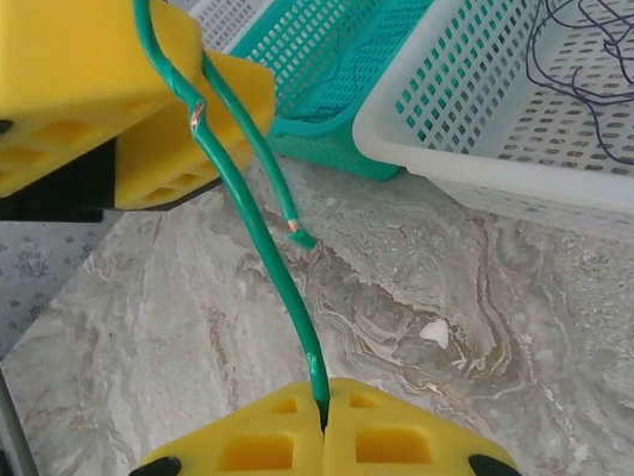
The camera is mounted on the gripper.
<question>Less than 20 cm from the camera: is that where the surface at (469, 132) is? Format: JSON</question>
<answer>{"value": false}</answer>
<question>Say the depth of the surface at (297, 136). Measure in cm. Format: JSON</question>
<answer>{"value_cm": 34.5}</answer>
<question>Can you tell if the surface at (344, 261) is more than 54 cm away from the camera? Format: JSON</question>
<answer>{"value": false}</answer>
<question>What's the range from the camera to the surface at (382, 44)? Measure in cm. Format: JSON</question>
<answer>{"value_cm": 55.1}</answer>
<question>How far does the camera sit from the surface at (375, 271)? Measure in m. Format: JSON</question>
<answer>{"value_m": 0.367}</answer>
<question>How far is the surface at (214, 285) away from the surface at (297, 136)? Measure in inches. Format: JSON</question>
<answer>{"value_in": 7.6}</answer>
